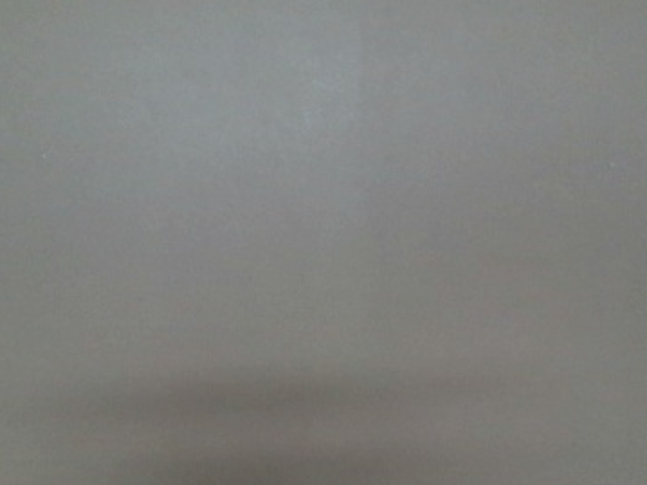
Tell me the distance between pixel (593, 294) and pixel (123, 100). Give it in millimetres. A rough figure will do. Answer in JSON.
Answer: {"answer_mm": 431}
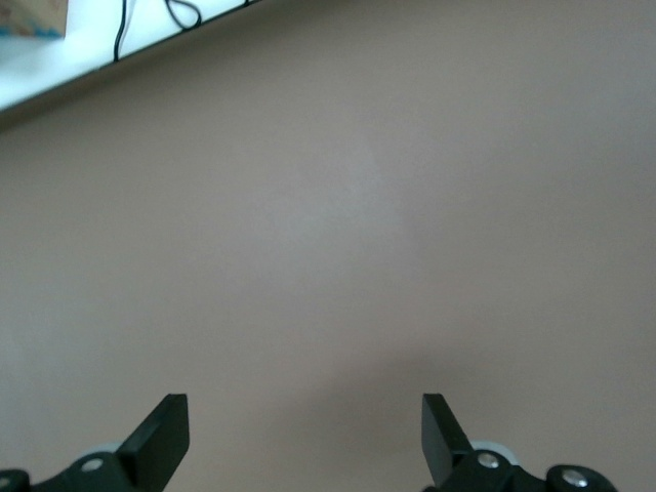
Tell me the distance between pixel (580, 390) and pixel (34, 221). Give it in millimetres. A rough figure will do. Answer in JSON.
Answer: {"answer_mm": 768}
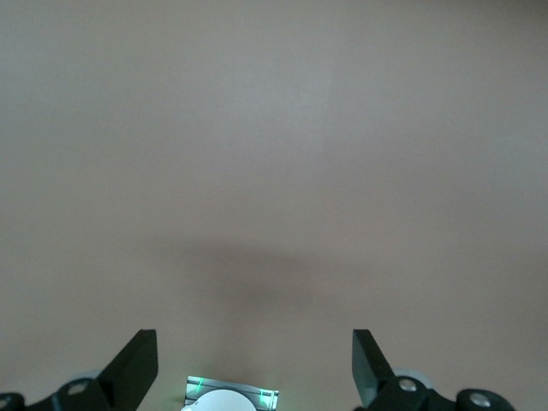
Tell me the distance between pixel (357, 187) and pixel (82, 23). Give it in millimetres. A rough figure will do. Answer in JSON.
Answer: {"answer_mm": 564}
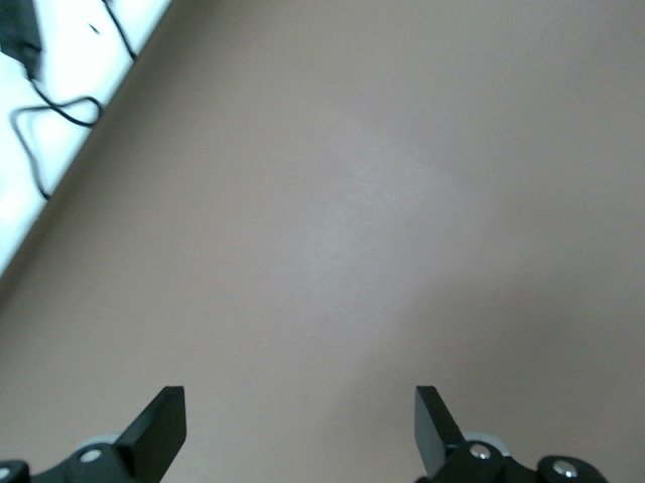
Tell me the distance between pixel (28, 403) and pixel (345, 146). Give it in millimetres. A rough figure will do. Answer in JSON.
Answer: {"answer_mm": 466}
